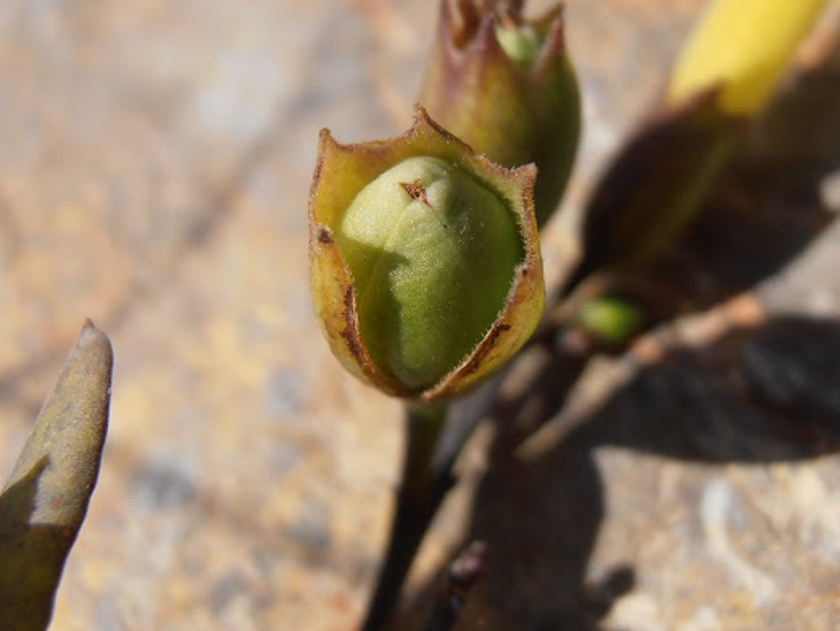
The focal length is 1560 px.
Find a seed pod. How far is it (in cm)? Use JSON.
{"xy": [423, 259], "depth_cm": 5.9}
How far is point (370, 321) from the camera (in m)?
0.060
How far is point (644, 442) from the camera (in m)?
0.077
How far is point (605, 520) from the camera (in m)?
0.074
